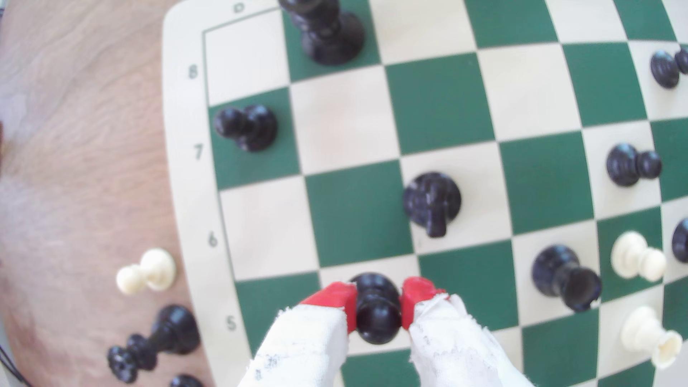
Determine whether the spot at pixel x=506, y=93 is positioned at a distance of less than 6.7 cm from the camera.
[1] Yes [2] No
[2]
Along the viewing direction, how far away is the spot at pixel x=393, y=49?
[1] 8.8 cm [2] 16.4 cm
[2]
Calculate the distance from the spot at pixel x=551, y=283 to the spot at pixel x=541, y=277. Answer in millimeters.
8 mm
